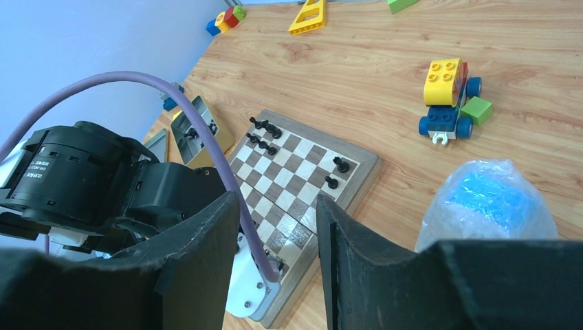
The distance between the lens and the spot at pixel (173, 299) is 6.6 centimetres.
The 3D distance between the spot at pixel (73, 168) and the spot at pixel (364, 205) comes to 34.6 centimetres.
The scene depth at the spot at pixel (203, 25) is 96.6 centimetres.
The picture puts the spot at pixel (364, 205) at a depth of 42.6 centimetres.
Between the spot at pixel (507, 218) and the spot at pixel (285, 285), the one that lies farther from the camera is the spot at pixel (285, 285).
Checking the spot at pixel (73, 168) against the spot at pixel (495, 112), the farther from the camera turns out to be the spot at pixel (495, 112).
